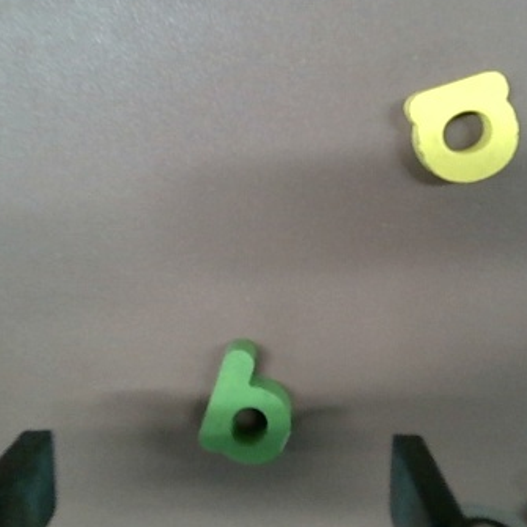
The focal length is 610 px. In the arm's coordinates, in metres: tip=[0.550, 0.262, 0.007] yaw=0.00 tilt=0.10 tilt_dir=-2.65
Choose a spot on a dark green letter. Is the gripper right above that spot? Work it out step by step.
Dark green letter: at (246, 406)
Going straight down, the gripper lands at: (231, 439)
Error right in the image ≈ 0.004 m
Error up in the image ≈ 0.009 m
Image right, in the arm's axes = (cos(yaw), sin(yaw)) = (cos(0.00), sin(0.00)) = (1.000, 0.000)
Image up, in the arm's axes = (-sin(yaw), cos(yaw)) = (0.000, 1.000)
Move = error right · image right + error up · image up = 0.004 · (1.000, 0.000) + 0.009 · (0.000, 1.000) = (0.004, 0.009) m
Goal = tip + move = (0.550, 0.262) + (0.004, 0.009) = (0.554, 0.271) m
Length of the move = √(0.004² + 0.009²) = 0.010 m
Lined up (within 0.02 m)? 0.010 < 0.02, so yes
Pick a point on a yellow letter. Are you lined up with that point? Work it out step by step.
Yellow letter: at (464, 129)
Going straight down, the gripper lands at: (231, 439)
Error right in the image ≈ 0.061 m
Error up in the image ≈ 0.085 m
Image right, in the arm's axes = (cos(yaw), sin(yaw)) = (cos(0.00), sin(0.00)) = (1.000, 0.000)
Image up, in the arm's axes = (-sin(yaw), cos(yaw)) = (0.000, 1.000)
Move = error right · image right + error up · image up = 0.061 · (1.000, 0.000) + 0.085 · (0.000, 1.000) = (0.061, 0.085) m
Goal = tip + move = (0.550, 0.262) + (0.061, 0.085) = (0.611, 0.347) m
Length of the move = √(0.061² + 0.085²) = 0.105 m
Lined up (within 0.02 m)? 0.105 ≥ 0.02, so no
